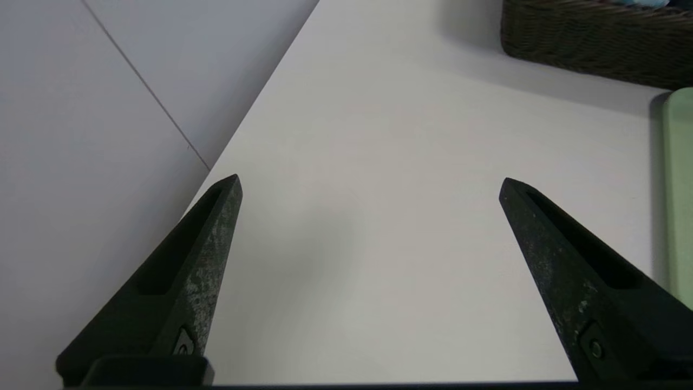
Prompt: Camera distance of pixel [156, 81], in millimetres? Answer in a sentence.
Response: Along the camera's viewing axis, pixel [156, 81] is 319 mm out.

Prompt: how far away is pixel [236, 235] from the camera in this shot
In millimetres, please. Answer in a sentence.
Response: The z-distance from the camera to pixel [236, 235] is 330 mm.

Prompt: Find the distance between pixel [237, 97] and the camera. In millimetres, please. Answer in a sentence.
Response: The range from the camera to pixel [237, 97] is 428 mm.

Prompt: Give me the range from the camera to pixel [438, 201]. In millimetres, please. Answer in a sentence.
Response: By my estimate, pixel [438, 201] is 335 mm from the camera.

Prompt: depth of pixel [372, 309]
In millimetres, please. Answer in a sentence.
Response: Along the camera's viewing axis, pixel [372, 309] is 292 mm out.

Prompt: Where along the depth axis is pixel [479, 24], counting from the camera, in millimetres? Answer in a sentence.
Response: Pixel [479, 24] is at a depth of 452 mm.

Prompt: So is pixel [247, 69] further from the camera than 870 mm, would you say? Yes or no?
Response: no

